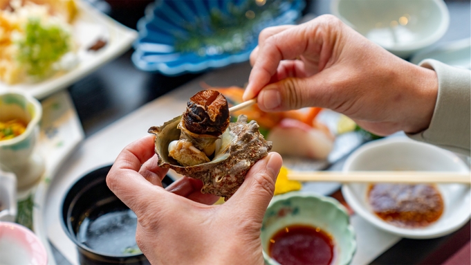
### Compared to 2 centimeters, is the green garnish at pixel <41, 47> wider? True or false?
true

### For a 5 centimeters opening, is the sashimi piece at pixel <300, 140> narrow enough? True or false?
true

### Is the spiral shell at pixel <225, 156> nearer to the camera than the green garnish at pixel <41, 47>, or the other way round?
the spiral shell

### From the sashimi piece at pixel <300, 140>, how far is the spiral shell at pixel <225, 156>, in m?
approximately 0.234 meters

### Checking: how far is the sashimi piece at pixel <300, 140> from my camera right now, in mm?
approximately 652 millimeters

